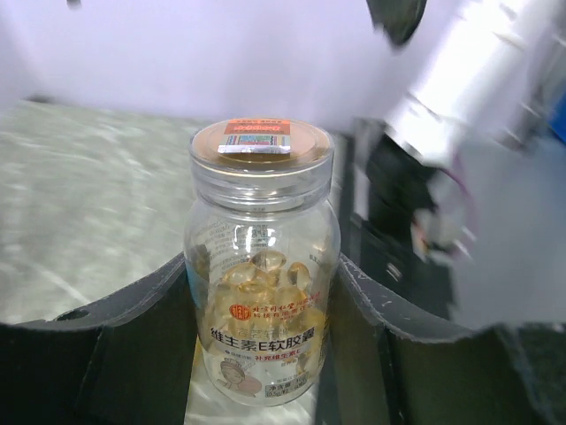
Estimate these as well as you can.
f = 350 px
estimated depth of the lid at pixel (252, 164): 8 centimetres
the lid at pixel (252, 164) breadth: 4 centimetres
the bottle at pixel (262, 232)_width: 5 centimetres
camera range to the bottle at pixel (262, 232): 9 centimetres
